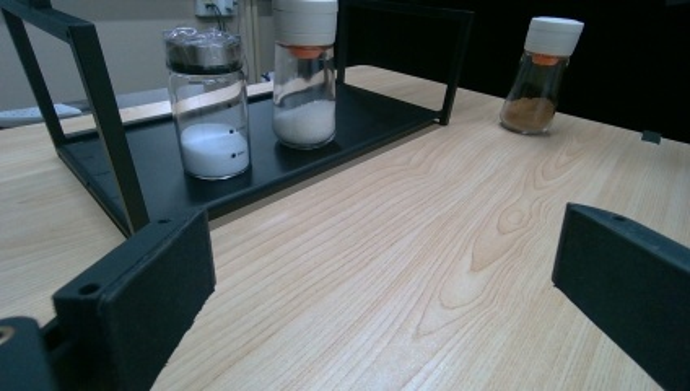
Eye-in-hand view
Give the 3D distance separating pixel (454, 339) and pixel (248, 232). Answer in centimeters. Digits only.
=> 16.4
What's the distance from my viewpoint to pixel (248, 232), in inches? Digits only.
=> 10.8
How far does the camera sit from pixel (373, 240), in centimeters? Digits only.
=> 27.5
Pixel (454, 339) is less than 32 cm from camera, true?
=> Yes
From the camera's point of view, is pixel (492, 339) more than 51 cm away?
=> No
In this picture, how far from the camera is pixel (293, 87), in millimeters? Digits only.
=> 359
